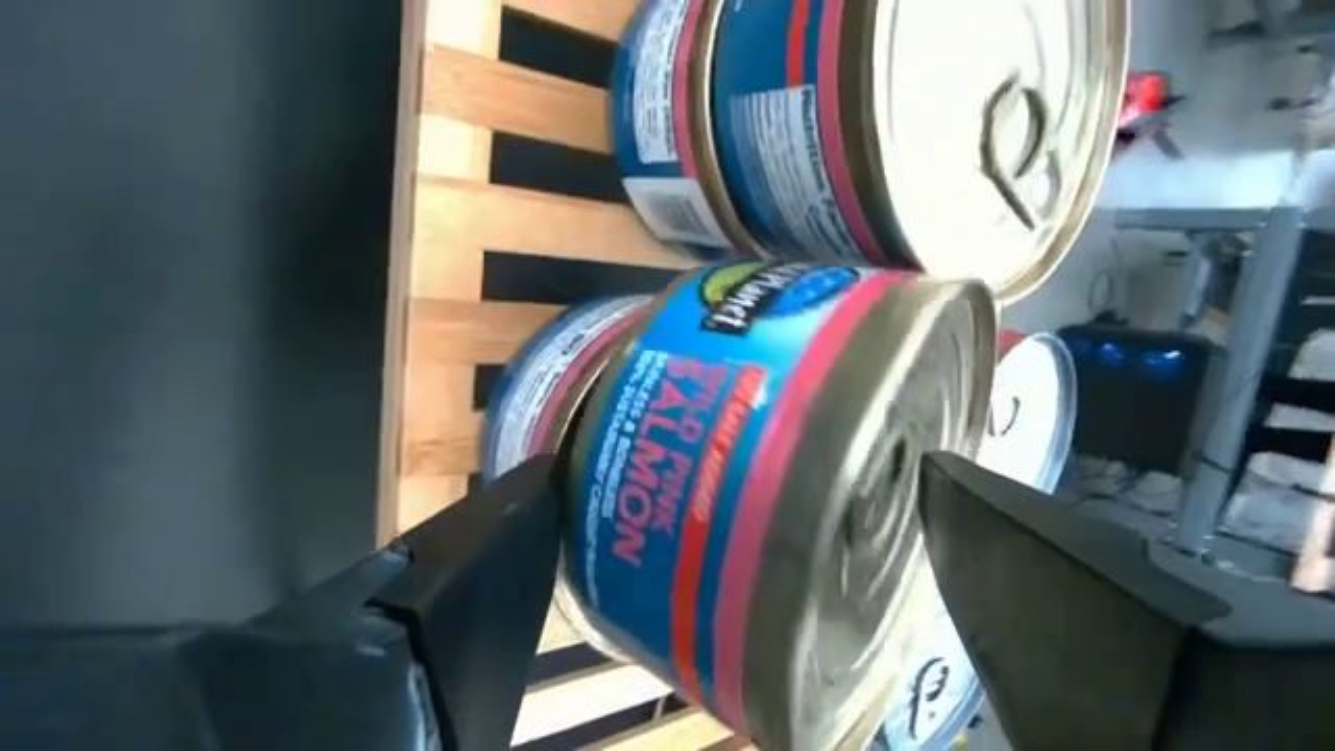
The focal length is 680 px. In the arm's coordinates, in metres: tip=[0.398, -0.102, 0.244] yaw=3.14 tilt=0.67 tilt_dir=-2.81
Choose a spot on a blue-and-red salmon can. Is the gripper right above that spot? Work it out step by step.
Blue-and-red salmon can: pixel (772, 480)
Spot straight below the gripper: (360, 349)
Offset right in the picture: about -0.011 m, ignoring height (the point only appears right of the landing spot because of the viewpoint)
Offset up in the picture: about 0.009 m, ignoring height (the point only appears below the landing spot because of the viewpoint)
Picture right, in the arm's axes = (cos(yaw), sin(yaw)) = (cos(3.14), sin(3.14)) = (-1.000, 0.002)
Picture up, in the arm's axes = (-sin(yaw), cos(yaw)) = (-0.002, -1.000)
Move = offset right * picture right + offset up * picture up = -0.011 * (-1.000, 0.002) + 0.009 * (-0.002, -1.000) = (0.011, -0.009) m
Goal = tip + move = (0.398, -0.102) + (0.011, -0.009) = (0.409, -0.111) m
Distance to move = sqrt(0.011^2 + (-0.009)^2) = 0.014 m
Lined up (within 0.02 m)? 0.014 < 0.02, so yes
